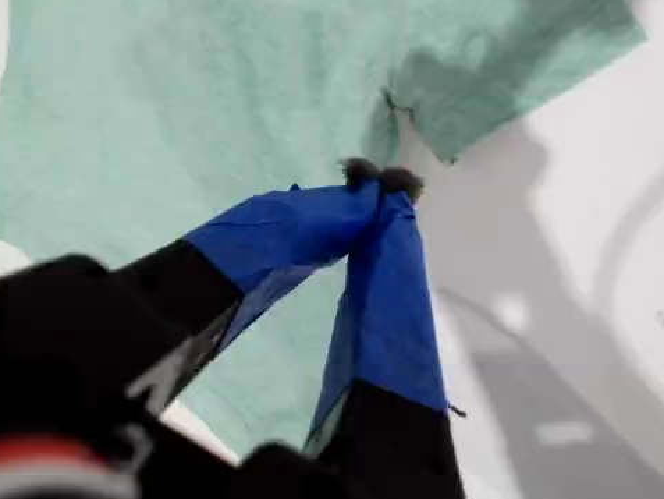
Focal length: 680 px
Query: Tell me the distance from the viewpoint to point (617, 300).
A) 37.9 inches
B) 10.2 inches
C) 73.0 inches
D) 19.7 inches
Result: B
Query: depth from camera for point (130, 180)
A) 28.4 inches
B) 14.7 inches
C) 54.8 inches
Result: B
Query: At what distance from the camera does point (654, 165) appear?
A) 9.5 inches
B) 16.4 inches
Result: A
